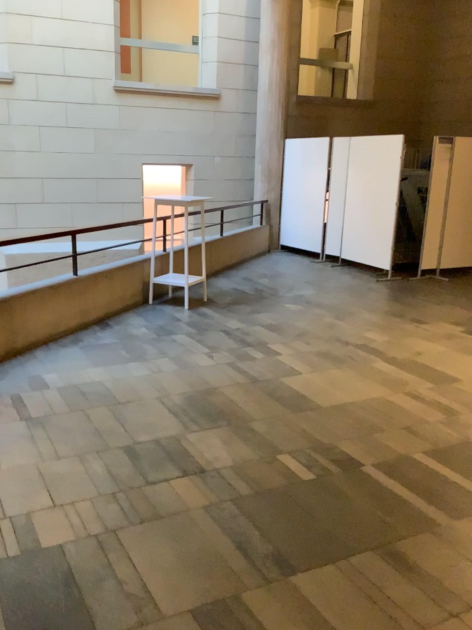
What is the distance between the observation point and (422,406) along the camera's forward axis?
4.23 meters

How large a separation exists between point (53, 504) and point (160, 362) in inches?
80.8

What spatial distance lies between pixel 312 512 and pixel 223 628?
87cm

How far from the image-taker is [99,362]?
4799 millimetres

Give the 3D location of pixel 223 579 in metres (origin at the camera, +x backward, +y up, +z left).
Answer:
(-2.41, -1.05, 0.05)

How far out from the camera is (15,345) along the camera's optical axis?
4.92 m

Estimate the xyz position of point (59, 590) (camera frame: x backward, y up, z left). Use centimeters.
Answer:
(-231, -105, 67)

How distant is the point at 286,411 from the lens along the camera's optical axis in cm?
408

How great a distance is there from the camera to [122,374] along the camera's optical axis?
4.59 metres

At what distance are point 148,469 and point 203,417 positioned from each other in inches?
29.3

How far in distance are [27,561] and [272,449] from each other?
1530 mm

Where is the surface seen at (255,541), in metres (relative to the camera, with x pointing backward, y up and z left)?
(-2.66, -0.99, -0.08)

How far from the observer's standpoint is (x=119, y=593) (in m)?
2.31

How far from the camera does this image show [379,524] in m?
2.84

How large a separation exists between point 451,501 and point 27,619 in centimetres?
202

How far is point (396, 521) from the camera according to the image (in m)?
2.86

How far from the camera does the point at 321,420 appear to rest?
13.0 feet
